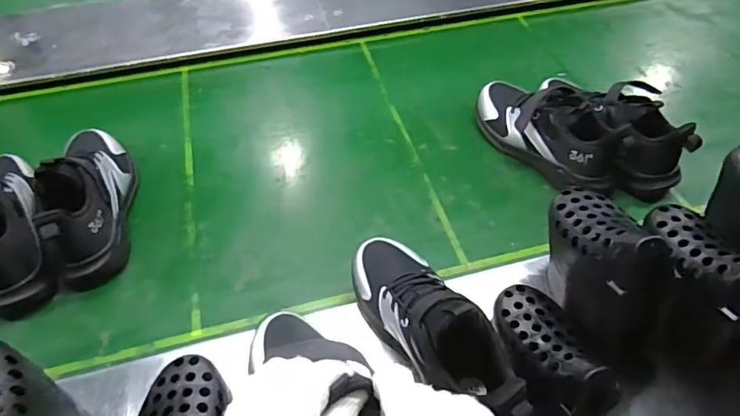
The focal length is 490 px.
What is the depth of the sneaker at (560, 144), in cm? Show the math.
Edges: (480, 90), (614, 181)
True size across the view ≈ 23.6 cm
Size in the image = sqrt((614 - 480)^2 + (181 - 90)^2) = 162 px
Distance = focal length * true size / size in the image = 490 * 23.6 / 162 = 71.4 cm
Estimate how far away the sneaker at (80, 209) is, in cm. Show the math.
Edges: (87, 129), (87, 290)
True size across the view ≈ 20.7 cm
Size in the image = 290 - 129 = 161 px
Distance = focal length * true size / size in the image = 490 * 20.7 / 161 = 63.0 cm
